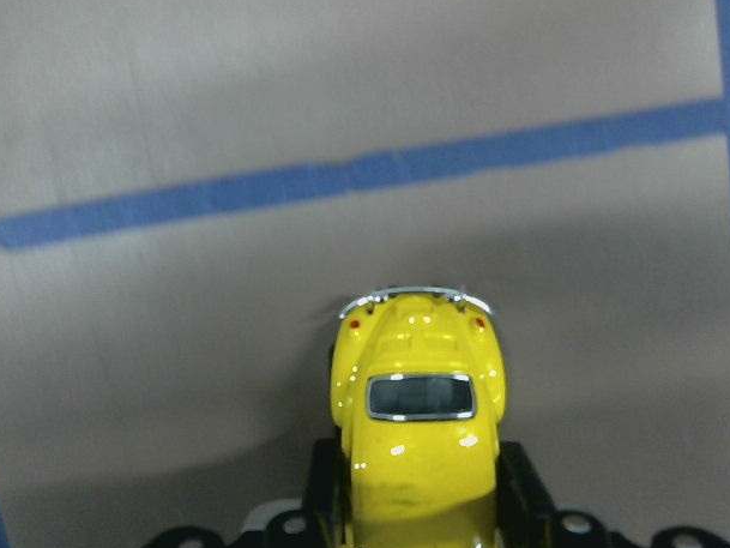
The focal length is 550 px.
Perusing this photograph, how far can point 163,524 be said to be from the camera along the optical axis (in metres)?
0.18

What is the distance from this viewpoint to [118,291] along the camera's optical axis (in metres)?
0.17

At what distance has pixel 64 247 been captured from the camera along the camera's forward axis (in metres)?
0.17

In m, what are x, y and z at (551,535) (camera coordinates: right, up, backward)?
(0.037, -0.051, -0.108)

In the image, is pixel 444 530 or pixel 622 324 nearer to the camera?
pixel 444 530

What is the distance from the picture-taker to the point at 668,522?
178 mm

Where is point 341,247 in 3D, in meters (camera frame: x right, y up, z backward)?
(-0.007, 0.008, -0.171)

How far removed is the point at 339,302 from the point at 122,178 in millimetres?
77

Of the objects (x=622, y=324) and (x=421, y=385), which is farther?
(x=622, y=324)

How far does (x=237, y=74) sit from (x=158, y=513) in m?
0.14

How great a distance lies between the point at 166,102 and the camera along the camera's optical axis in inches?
6.62

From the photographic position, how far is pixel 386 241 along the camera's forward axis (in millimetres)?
170

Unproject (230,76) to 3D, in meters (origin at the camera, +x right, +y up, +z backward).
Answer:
(-0.040, 0.059, -0.167)

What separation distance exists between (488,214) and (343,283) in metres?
0.05

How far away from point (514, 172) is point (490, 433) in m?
0.08

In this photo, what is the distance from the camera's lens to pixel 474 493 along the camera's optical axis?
0.427 feet

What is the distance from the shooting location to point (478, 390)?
13.9 centimetres

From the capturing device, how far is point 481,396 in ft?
0.45

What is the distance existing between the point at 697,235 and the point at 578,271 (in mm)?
37

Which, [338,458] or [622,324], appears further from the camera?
[622,324]
